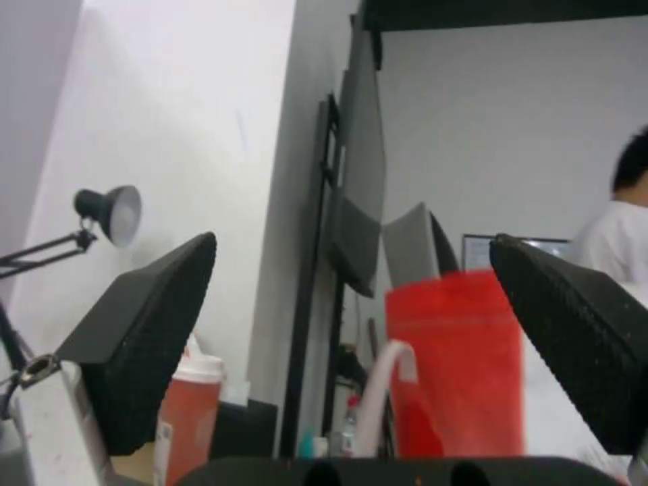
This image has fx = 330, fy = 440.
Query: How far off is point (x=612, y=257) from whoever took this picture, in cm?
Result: 93.3 cm.
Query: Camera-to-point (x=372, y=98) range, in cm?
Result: 117.4 cm.
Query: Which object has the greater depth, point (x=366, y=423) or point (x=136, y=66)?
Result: Point (x=136, y=66).
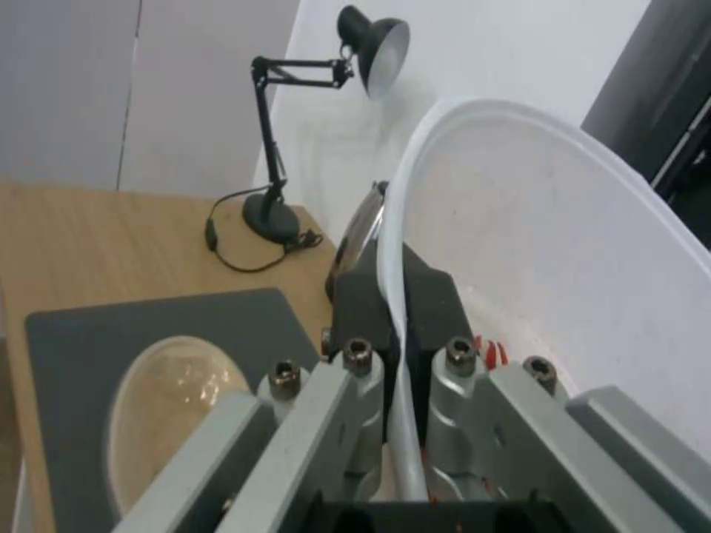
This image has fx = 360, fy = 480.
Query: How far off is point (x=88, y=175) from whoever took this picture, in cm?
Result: 107.1 cm.
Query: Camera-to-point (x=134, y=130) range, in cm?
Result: 106.3 cm.
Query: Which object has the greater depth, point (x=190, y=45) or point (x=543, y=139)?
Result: Point (x=190, y=45).
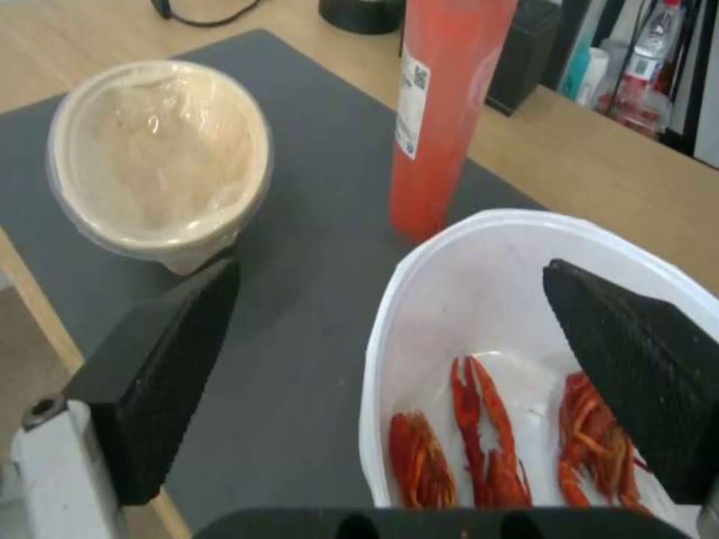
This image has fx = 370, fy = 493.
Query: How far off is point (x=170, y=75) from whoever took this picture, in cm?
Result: 35.1 cm.
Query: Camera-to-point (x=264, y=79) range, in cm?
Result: 49.6 cm.
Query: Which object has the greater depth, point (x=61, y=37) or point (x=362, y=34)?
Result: Point (x=362, y=34).
